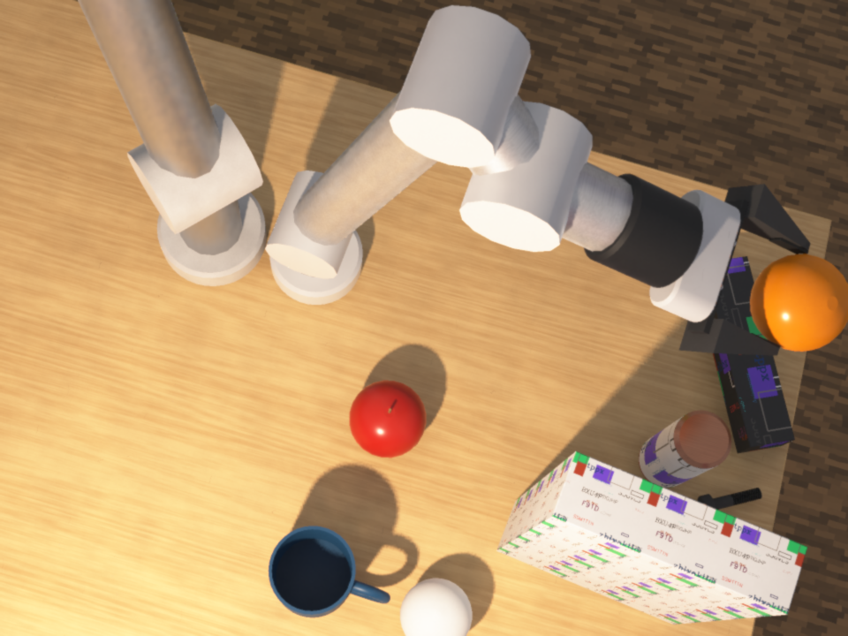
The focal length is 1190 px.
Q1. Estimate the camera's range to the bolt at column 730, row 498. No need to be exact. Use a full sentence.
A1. Seen from the camera, the bolt at column 730, row 498 lies at a depth of 117 cm.

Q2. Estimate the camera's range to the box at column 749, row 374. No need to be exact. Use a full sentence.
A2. Seen from the camera, the box at column 749, row 374 lies at a depth of 118 cm.

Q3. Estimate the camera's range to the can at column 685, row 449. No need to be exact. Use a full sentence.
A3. Seen from the camera, the can at column 685, row 449 lies at a depth of 106 cm.

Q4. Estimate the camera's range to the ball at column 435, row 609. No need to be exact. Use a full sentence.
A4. Seen from the camera, the ball at column 435, row 609 lies at a depth of 107 cm.

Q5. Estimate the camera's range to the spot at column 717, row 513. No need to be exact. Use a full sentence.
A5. Seen from the camera, the spot at column 717, row 513 lies at a depth of 88 cm.

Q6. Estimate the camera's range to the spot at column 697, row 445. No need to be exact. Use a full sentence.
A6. Seen from the camera, the spot at column 697, row 445 lies at a depth of 106 cm.

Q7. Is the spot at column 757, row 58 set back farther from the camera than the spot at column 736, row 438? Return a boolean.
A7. true

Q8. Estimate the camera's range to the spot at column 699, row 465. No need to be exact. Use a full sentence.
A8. The photo places the spot at column 699, row 465 at a depth of 106 cm.

